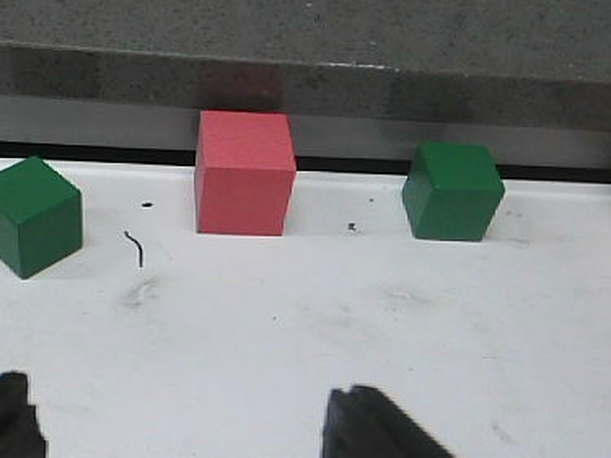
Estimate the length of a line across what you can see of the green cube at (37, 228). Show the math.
Real size ≈ 6.5 cm
Edge pixels: (7, 168), (54, 262)
Apparent size = √((54 - 7)² + (262 - 168)²) = 105 px
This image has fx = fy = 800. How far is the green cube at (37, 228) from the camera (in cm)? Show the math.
Distance = focal length · real size / apparent size = 800 · 6.5 / 105 = 49.5 cm
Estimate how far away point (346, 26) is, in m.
0.57
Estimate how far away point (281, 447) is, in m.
0.43
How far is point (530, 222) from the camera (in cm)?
58.5
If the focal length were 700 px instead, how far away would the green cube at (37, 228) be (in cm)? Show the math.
Distance = focal length · real size / apparent size = 700 · 6.5 / 105 = 43.3 cm
